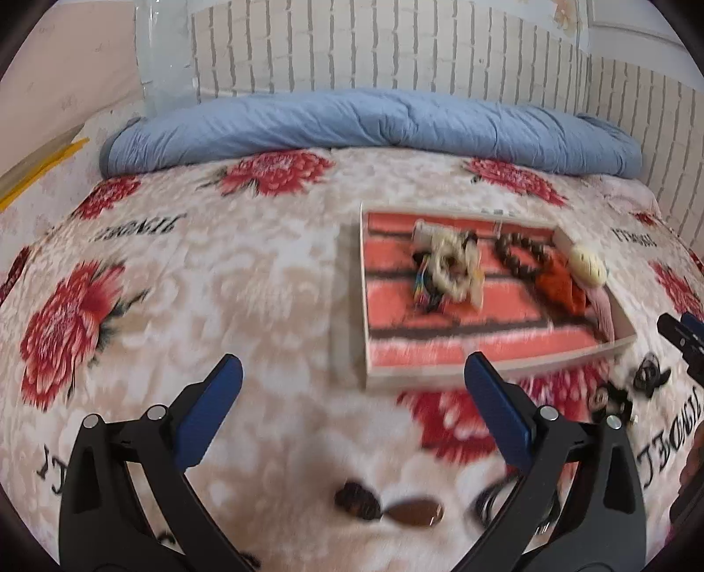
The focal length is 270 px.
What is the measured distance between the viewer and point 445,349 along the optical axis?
22.2 cm

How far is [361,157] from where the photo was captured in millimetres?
591

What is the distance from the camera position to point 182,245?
13.28 inches

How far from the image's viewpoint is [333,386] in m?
0.201

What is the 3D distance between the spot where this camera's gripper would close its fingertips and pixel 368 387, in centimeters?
7.3

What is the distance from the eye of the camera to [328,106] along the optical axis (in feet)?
1.960

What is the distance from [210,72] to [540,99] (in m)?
1.460

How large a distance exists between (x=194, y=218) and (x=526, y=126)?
2.982ft

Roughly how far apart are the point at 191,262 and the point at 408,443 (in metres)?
0.317

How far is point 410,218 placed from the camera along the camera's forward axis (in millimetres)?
355

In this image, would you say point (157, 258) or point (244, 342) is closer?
point (244, 342)

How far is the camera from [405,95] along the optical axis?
66.3cm

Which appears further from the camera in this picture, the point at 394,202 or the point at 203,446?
the point at 394,202

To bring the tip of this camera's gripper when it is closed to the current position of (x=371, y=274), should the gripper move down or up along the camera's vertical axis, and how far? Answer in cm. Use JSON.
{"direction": "up", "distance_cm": 4.1}

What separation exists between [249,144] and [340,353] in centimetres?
61.9

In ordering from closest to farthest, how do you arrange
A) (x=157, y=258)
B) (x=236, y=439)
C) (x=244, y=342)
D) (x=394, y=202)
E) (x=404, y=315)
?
(x=236, y=439)
(x=244, y=342)
(x=404, y=315)
(x=157, y=258)
(x=394, y=202)

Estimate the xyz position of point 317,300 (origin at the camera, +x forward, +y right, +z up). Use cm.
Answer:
(26.6, -3.4, -2.0)

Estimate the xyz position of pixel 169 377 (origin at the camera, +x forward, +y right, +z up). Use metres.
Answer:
(0.191, -0.163, -0.087)

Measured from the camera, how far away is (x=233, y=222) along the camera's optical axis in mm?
374

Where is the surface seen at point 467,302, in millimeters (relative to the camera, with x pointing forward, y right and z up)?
(262, 119, -22)

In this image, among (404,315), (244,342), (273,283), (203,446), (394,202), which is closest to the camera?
(203,446)

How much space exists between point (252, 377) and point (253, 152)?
61.7 centimetres

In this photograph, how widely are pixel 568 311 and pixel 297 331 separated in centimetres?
31.0

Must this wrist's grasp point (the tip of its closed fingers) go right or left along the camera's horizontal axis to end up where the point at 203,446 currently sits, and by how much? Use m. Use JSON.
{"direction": "left", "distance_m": 0.048}

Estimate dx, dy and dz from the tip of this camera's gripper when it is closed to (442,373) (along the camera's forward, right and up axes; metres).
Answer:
(0.040, 0.062, -0.029)

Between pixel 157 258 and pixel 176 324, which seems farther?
pixel 157 258

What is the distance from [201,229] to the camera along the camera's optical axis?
0.365 metres
